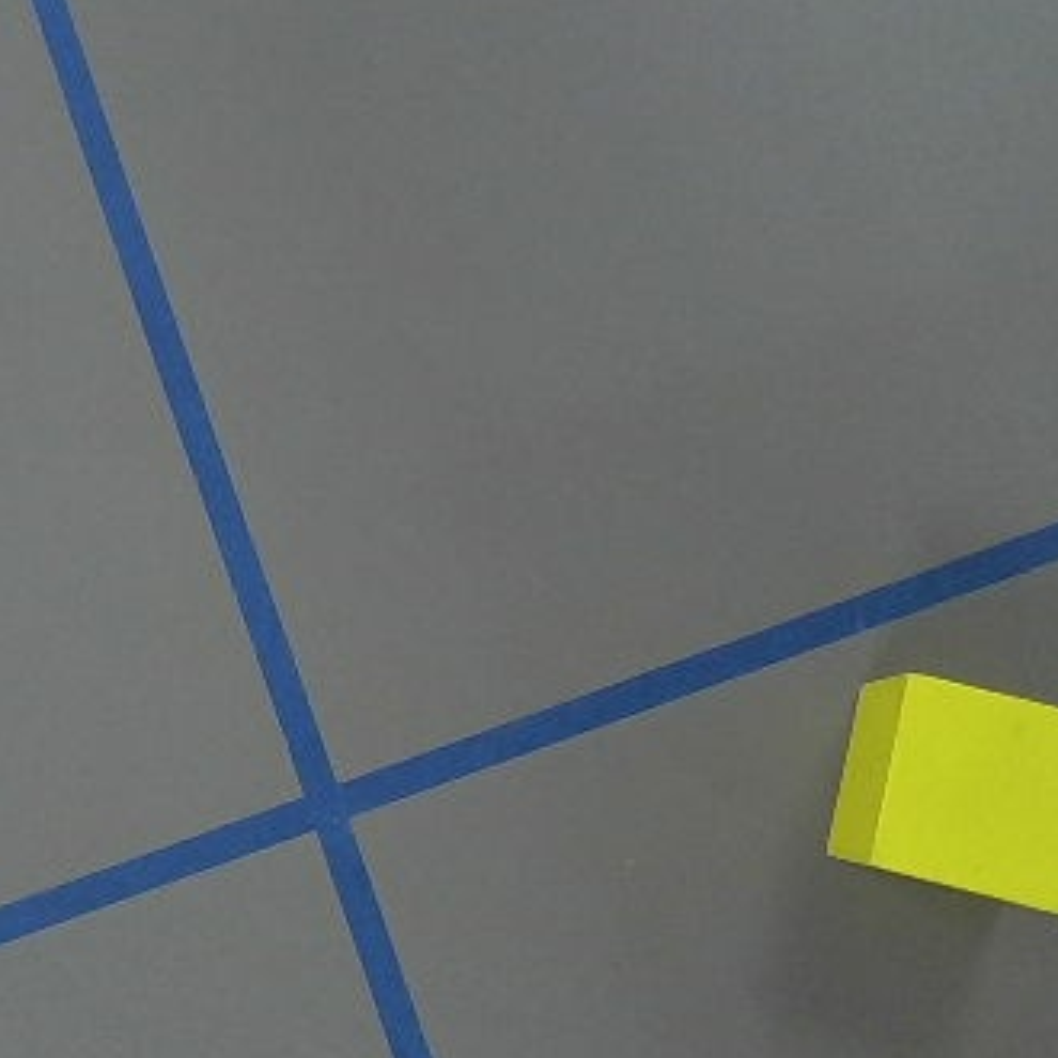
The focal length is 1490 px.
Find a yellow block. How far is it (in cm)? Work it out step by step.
Location: (969, 783)
Edges: (947, 884), (992, 694)
Size in pixels = sqrt((992 - 947)^2 + (884 - 694)^2) = 195 px
Actual size: about 4.8 cm
Distance from the camera = focal length * actual size / size in pixels = 1490 * 4.8 / 195 = 36.7 cm
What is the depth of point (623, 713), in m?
0.423
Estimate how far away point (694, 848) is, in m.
0.417
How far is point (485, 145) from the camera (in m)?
0.447
